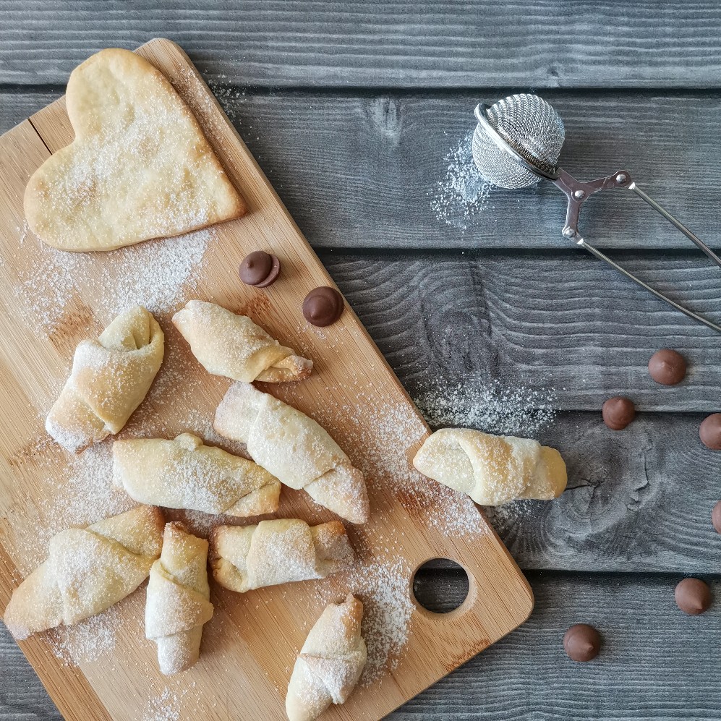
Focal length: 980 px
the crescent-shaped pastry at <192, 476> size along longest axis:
79 millimetres.
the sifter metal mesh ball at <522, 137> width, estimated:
44 millimetres.
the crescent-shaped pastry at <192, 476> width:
32 millimetres.
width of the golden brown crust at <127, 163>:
87 millimetres.
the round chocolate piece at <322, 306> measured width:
19 millimetres.
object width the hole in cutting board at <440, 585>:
27 millimetres.
